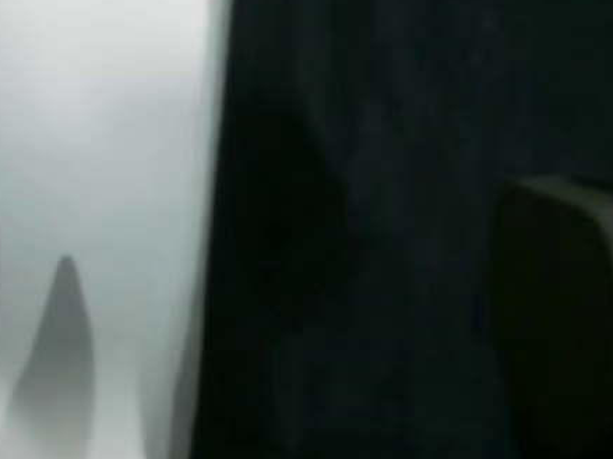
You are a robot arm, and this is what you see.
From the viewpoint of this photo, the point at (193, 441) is 0.157 m away.
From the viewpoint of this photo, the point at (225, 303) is 0.160 m away.
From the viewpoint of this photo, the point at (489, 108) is 0.166 m away.
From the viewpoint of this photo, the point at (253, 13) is 0.165 m away.
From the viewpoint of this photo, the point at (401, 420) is 0.159 m away.
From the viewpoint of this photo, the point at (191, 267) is 0.160 m away.
